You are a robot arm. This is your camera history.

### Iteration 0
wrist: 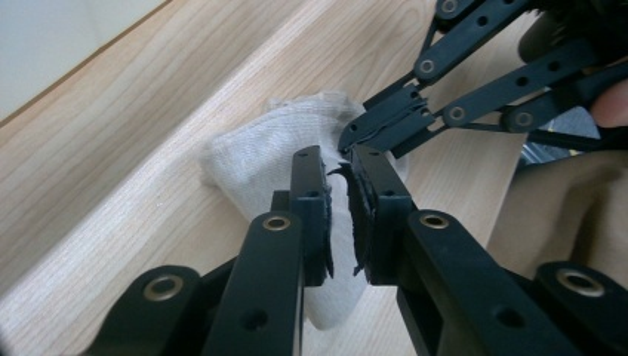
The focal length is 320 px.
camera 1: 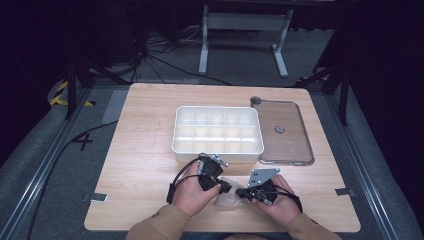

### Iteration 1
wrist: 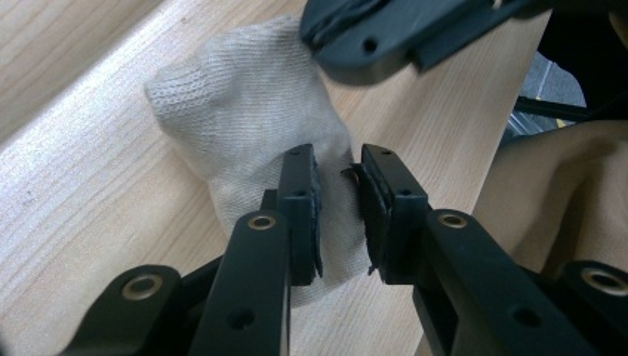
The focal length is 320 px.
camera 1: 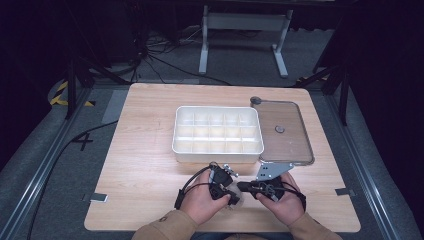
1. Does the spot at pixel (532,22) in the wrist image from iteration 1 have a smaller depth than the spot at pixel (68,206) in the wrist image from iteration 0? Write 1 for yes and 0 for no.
0
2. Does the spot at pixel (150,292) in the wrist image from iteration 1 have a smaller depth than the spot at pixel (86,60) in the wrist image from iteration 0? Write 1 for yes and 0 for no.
1
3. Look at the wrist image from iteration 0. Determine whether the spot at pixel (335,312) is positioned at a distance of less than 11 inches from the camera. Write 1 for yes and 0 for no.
1
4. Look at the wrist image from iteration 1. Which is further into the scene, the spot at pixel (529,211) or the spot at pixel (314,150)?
The spot at pixel (529,211)
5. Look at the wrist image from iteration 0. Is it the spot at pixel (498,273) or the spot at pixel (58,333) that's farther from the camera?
The spot at pixel (58,333)
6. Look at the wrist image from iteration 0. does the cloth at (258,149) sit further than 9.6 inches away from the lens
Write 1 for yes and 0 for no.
0
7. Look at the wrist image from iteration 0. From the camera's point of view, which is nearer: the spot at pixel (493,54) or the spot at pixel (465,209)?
The spot at pixel (465,209)
